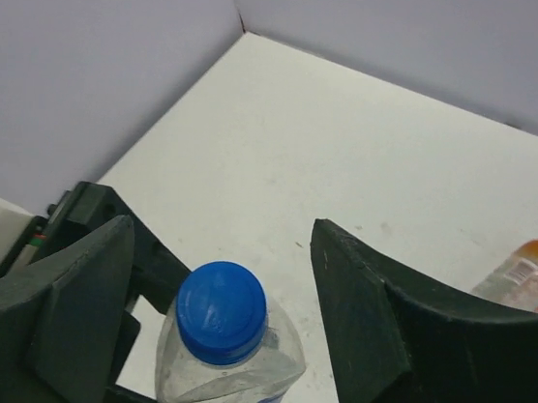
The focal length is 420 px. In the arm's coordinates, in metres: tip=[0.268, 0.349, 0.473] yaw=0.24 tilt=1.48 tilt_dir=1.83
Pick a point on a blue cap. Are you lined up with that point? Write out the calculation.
Blue cap: pixel (222, 299)
Where the gripper would land, going straight down: (319, 392)
Gap right in the image ≈ 0.000 m
Gap up in the image ≈ -0.028 m (measured parallel to the ground, though from here the point appears above the landing spot)
Image right, in the arm's axes = (cos(yaw), sin(yaw)) = (cos(0.24), sin(0.24)) = (0.971, 0.238)
Image up, in the arm's axes = (-sin(yaw), cos(yaw)) = (-0.238, 0.971)
Move = gap right × image right + gap up × image up = 0.000 × (0.971, 0.238) + (-0.028) × (-0.238, 0.971) = (0.007, -0.027) m
Target = tip + move = (0.268, 0.349) + (0.007, -0.027) = (0.275, 0.322) m
Distance to move = √(0.007² + (-0.027)²) = 0.028 m
Lined up (within 0.02 m)? 0.028 ≥ 0.02, so no
